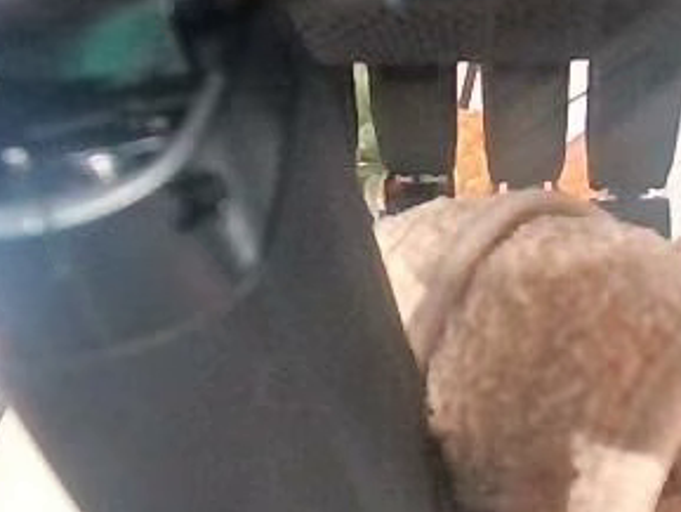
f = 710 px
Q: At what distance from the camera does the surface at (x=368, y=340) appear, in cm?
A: That's 7.0 cm.
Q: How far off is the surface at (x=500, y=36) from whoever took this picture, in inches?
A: Close to 2.6 in.
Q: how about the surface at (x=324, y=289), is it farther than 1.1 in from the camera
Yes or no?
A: Yes
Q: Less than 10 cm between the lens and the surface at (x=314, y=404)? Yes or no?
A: Yes
